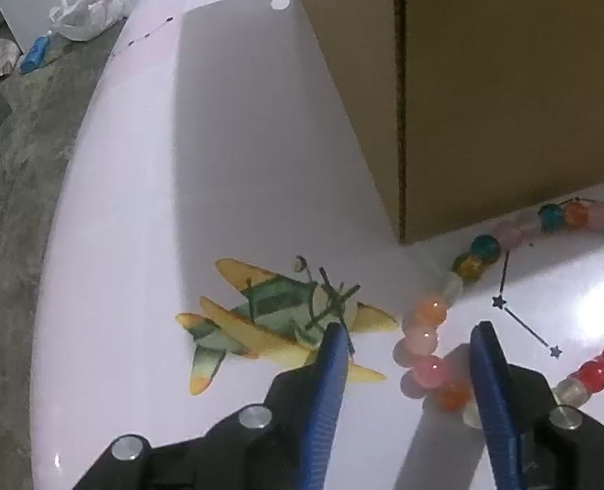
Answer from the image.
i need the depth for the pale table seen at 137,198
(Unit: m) approx. 0.176 m
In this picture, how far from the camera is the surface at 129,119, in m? approx. 0.205 m
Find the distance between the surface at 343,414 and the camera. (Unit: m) approx. 0.119 m
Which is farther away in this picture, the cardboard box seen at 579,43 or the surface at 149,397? the surface at 149,397
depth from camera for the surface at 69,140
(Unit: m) approx. 0.992 m
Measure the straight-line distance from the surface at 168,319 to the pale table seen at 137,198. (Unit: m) approx. 0.060 m
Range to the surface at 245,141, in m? approx. 0.178 m
